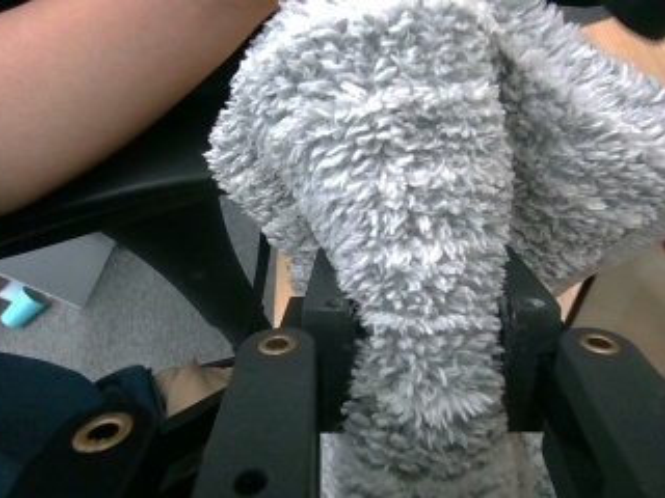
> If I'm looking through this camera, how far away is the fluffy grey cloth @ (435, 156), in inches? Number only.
3.1
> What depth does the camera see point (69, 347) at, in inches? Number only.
50.4
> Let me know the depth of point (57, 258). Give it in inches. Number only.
49.8
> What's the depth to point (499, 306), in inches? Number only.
3.1
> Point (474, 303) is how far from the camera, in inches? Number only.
3.1
